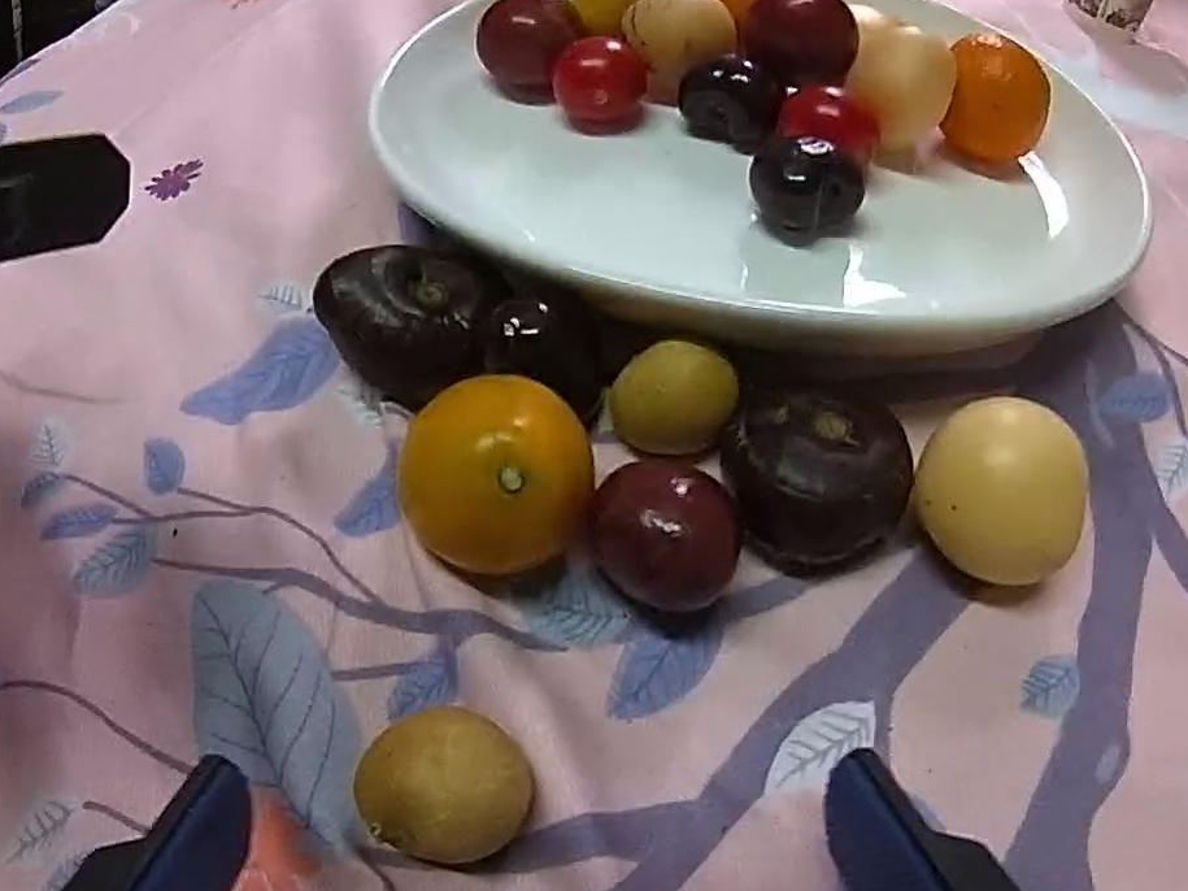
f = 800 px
> Of left or right, which half of the picture contains the part of the white plate near <1006, 270>?
Right.
> If this photo were rotated 180 degrees, which would then sit nearer the bottom edge, the yellow-orange fruit near <496, 474> or the lone tan fruit near <440, 785>?
The yellow-orange fruit.
